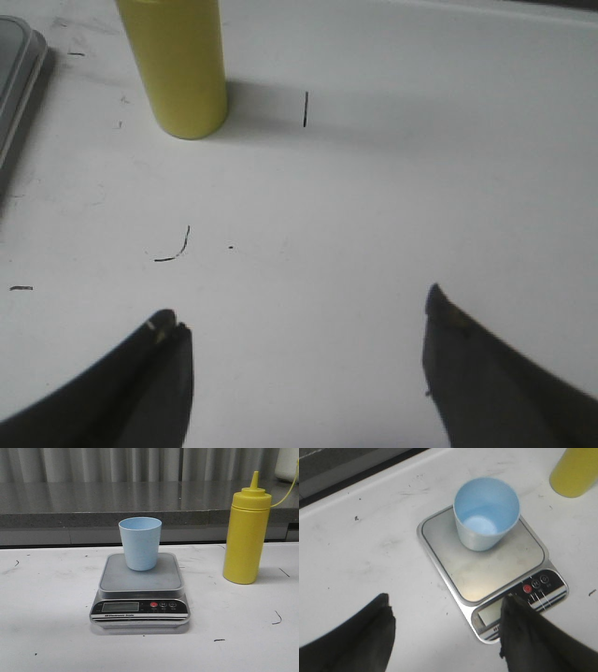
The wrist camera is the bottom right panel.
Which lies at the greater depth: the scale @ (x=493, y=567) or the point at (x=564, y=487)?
The point at (x=564, y=487).
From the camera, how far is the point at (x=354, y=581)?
~0.388 meters.
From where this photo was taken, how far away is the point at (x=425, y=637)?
~0.365 meters.
